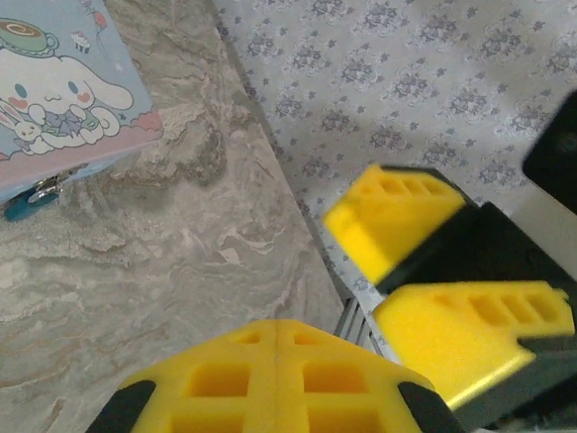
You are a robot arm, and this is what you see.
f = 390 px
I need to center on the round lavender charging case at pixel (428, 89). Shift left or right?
No round lavender charging case in view, so I can't say.
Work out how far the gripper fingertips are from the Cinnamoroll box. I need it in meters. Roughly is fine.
It measures 0.21 meters.
